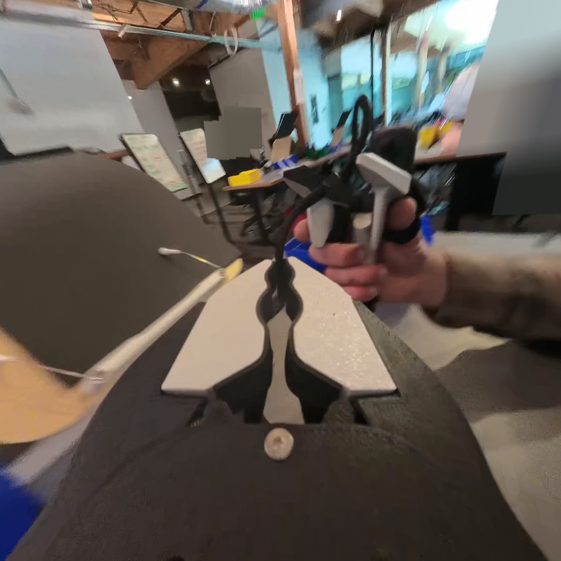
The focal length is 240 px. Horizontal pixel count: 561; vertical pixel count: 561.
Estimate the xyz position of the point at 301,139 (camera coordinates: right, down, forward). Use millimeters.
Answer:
(375, -2560, 4284)

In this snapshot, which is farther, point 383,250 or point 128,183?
point 128,183

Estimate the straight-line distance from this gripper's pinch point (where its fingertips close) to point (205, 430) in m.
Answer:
0.103

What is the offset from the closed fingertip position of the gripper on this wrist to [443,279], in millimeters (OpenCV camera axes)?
(176, 9, 112)

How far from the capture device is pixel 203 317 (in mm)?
86

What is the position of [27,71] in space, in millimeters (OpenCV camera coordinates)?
(-3119, -2577, 2906)

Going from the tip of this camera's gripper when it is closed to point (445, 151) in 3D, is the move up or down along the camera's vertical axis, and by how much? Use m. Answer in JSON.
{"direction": "up", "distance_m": 0.765}

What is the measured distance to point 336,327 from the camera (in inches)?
3.23

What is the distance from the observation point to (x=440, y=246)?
601 mm

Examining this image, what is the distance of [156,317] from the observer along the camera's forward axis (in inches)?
11.57

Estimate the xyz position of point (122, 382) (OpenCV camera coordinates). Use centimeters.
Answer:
(-4.3, 2.8, 6.5)

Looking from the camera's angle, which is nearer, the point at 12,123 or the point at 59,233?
the point at 59,233

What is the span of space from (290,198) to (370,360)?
328.6cm

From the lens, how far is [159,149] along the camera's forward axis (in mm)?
1355

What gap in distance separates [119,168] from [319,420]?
1.718 ft

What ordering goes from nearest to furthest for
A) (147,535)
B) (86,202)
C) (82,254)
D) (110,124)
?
(147,535)
(82,254)
(86,202)
(110,124)

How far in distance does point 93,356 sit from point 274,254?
7.757 ft

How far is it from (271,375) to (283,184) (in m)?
2.380

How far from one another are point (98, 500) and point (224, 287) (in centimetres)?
7.0

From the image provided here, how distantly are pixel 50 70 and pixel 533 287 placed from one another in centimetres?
508.8

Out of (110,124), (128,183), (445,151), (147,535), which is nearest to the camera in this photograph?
(147,535)

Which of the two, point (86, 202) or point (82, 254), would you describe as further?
point (86, 202)

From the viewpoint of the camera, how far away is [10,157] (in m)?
1.136

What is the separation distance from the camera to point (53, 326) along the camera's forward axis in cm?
24.5

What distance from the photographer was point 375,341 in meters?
0.077

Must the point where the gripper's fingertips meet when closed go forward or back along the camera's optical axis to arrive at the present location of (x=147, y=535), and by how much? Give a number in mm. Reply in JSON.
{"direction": "back", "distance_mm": 105}

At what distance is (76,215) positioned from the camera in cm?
32.7
